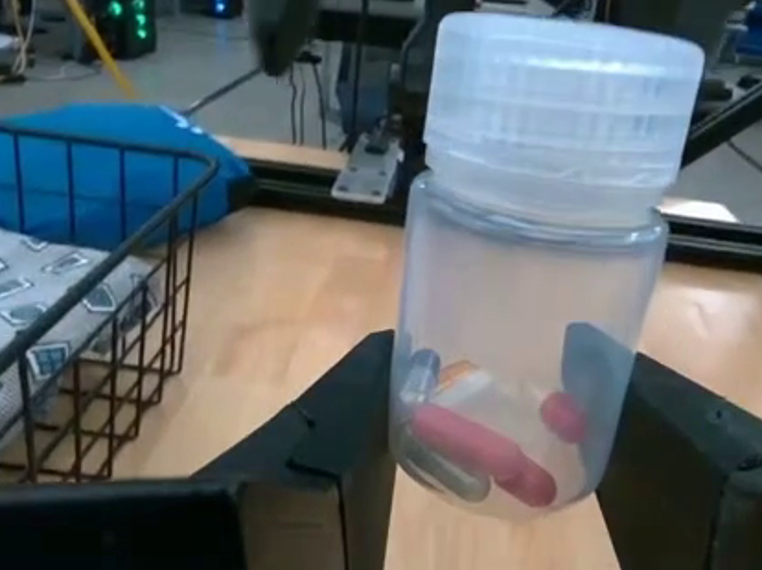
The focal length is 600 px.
How far does the small white bottle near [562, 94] sit to either side of the jaws in cm? right: 0.4cm
Give the up/down error between the gripper's forward axis and the small white bottle, measured in the wrist camera view. I need it in cm. up: 4.9cm
